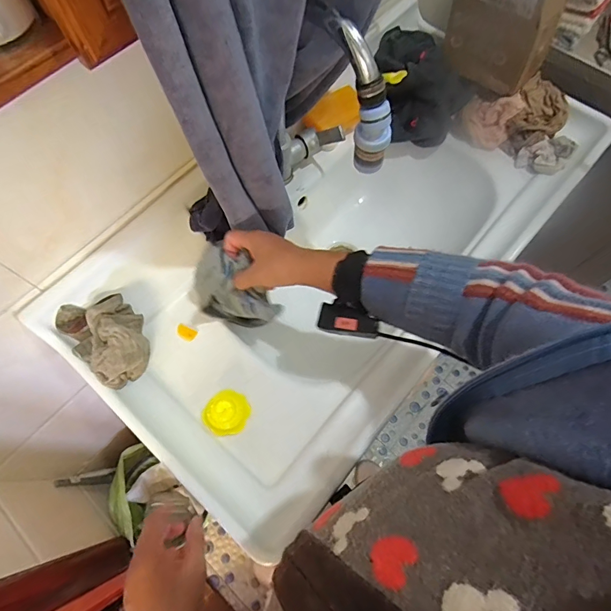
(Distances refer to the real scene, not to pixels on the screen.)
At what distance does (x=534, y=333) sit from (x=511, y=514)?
15.3cm

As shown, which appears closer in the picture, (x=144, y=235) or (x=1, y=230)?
(x=1, y=230)

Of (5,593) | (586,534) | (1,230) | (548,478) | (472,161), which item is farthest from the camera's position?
(472,161)

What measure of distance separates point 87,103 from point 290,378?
1.417ft

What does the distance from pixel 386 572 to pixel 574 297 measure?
0.750ft

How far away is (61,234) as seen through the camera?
54.4 centimetres

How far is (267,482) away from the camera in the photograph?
1.811 feet

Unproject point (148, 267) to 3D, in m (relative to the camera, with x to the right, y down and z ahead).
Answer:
(-0.247, -0.059, 0.634)

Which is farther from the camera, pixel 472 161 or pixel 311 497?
pixel 472 161

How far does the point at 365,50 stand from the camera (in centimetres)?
41.9

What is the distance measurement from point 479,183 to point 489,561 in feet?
2.421

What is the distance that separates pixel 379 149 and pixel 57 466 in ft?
3.262

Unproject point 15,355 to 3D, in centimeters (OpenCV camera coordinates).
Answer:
(-44.0, 7.6, 61.3)

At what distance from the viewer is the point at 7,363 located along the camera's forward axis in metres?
0.610

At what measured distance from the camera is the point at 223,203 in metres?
0.498

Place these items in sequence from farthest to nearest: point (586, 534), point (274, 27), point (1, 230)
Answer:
1. point (1, 230)
2. point (274, 27)
3. point (586, 534)

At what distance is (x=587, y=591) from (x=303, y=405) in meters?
0.467

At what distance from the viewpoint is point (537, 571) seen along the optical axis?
0.156 meters

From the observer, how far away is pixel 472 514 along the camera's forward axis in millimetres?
192

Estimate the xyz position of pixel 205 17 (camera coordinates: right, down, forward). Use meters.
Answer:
(-0.074, -0.212, 0.297)

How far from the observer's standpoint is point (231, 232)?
53.6 centimetres

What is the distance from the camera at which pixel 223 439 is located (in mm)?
568

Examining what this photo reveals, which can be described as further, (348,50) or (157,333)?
(157,333)
